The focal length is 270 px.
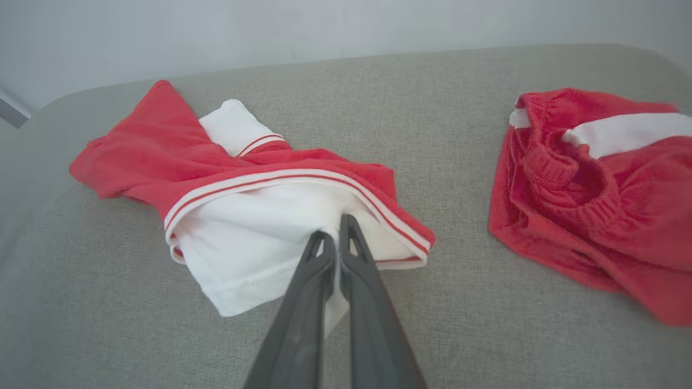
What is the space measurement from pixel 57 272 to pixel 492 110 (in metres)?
0.453

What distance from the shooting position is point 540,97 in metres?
0.202

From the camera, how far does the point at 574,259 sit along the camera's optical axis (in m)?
0.168

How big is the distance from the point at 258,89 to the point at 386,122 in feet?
0.606

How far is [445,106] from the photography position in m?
0.270

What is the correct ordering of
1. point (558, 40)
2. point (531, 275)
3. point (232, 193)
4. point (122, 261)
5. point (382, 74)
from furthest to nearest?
point (558, 40), point (382, 74), point (122, 261), point (531, 275), point (232, 193)

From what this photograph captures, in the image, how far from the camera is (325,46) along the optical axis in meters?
0.495

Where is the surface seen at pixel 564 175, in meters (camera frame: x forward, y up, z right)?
(0.161, 0.011, 0.136)

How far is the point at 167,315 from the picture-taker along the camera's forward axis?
8.02 inches

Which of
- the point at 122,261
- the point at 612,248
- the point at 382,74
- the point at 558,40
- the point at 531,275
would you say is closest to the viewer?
the point at 612,248

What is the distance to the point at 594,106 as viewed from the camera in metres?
0.200

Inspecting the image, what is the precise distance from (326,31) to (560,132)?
42.1 centimetres

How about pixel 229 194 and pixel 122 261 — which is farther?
pixel 122 261

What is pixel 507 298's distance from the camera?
0.172 m

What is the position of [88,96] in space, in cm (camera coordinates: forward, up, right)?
(44.4, 17.0, -45.1)

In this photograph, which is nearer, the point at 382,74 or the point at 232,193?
the point at 232,193

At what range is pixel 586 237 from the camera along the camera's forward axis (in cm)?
15.5

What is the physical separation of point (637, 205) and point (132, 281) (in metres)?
0.371

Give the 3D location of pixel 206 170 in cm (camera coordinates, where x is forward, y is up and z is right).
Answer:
(21.9, 1.9, -11.6)

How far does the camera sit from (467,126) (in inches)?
9.84

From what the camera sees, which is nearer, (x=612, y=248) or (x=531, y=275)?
(x=612, y=248)

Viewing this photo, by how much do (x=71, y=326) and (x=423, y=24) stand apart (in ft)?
1.930

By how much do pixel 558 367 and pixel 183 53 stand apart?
729 millimetres
